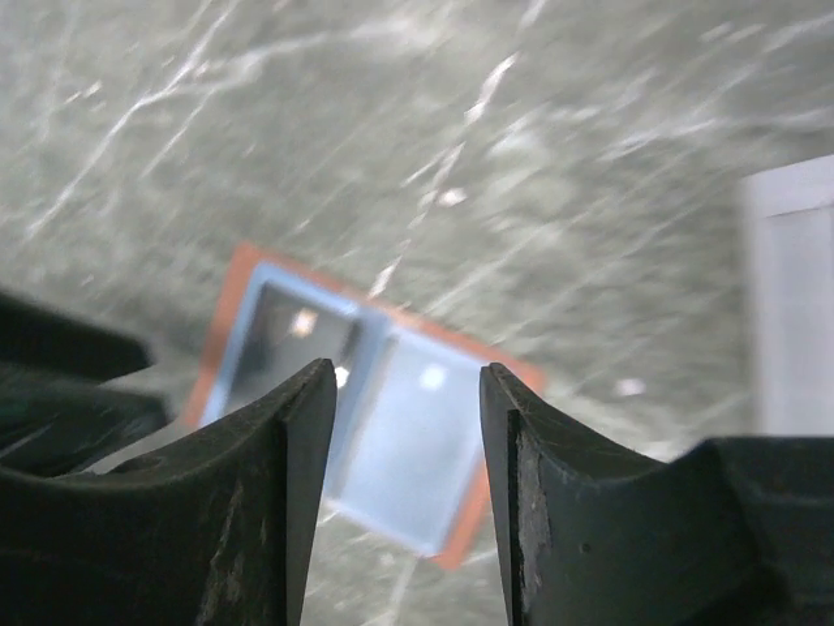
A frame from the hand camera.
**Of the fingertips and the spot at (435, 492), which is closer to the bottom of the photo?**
the spot at (435, 492)

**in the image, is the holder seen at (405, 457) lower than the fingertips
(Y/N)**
Y

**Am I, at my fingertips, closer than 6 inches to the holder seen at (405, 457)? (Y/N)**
Y

